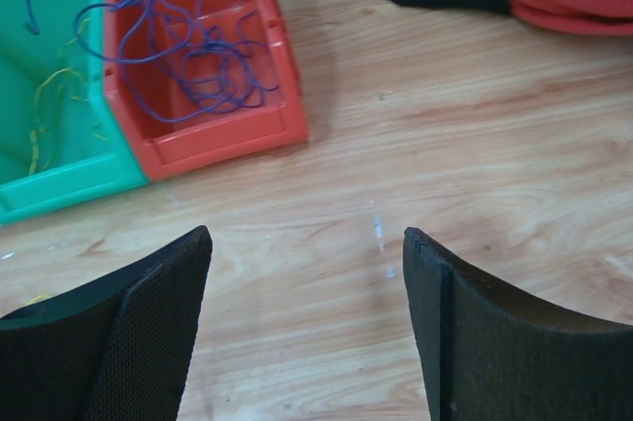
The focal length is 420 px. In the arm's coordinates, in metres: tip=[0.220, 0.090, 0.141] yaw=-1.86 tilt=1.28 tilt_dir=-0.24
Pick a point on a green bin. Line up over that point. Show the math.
Green bin: at (32, 145)
Going straight down, the gripper lands at: (351, 298)
Error right in the image ≈ -0.262 m
Error up in the image ≈ 0.128 m
Image right, in the arm's axes = (cos(yaw), sin(yaw)) = (cos(-1.86), sin(-1.86)) = (-0.285, -0.958)
Image up, in the arm's axes = (-sin(yaw), cos(yaw)) = (0.958, -0.285)
Move = error right × image right + error up × image up = -0.262 × (-0.285, -0.958) + 0.128 × (0.958, -0.285) = (0.197, 0.215) m
Goal = tip + move = (0.220, 0.090) + (0.197, 0.215) = (0.417, 0.305) m
Length of the move = √(0.197² + 0.215²) = 0.292 m
Already lined up (within 0.02 m)? 0.292 ≥ 0.02, so no
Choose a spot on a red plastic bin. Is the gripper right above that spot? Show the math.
Red plastic bin: at (181, 146)
Going straight down, the gripper lands at: (351, 298)
Error right in the image ≈ -0.110 m
Error up in the image ≈ 0.098 m
Image right, in the arm's axes = (cos(yaw), sin(yaw)) = (cos(-1.86), sin(-1.86)) = (-0.285, -0.958)
Image up, in the arm's axes = (-sin(yaw), cos(yaw)) = (0.958, -0.285)
Move = error right × image right + error up × image up = -0.110 × (-0.285, -0.958) + 0.098 × (0.958, -0.285) = (0.125, 0.077) m
Goal = tip + move = (0.220, 0.090) + (0.125, 0.077) = (0.345, 0.167) m
Length of the move = √(0.125² + 0.077²) = 0.147 m
Lined up (within 0.02 m)? 0.147 ≥ 0.02, so no
